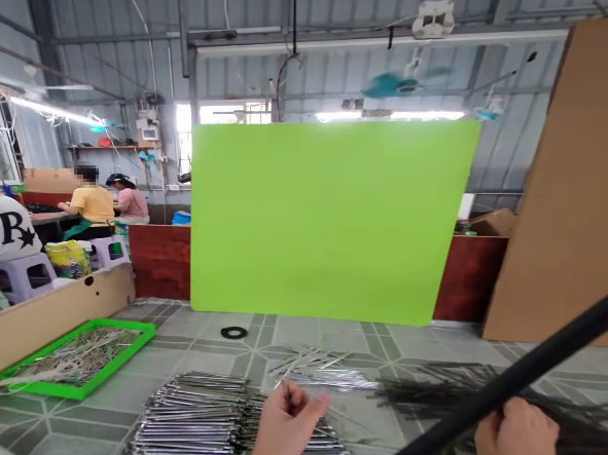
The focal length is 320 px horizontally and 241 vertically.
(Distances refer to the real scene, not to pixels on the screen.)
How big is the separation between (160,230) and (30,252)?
2055mm

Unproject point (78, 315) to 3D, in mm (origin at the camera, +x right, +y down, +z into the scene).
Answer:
(-498, 253, 609)

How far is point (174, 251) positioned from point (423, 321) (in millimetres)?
686

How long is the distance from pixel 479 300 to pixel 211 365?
72.2cm

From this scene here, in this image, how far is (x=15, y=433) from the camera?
322 millimetres

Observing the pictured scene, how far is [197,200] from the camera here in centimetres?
78.8

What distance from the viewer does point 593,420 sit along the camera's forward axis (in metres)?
0.510

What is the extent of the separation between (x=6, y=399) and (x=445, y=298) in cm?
97.0

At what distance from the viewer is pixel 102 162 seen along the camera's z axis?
4.018 m

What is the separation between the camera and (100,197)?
9.219 feet

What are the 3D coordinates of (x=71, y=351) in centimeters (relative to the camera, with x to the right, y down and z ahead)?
(-44.3, 31.0, 50.8)

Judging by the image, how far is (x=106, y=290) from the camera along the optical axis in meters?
0.704

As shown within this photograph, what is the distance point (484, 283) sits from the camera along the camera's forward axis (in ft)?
2.861

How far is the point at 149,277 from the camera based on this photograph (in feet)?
2.757

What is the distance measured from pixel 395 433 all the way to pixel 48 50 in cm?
553.3

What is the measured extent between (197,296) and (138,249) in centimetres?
23.9

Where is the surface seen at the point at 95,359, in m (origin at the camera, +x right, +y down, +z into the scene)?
(-0.381, 0.318, 0.493)

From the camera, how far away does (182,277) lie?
0.834 meters
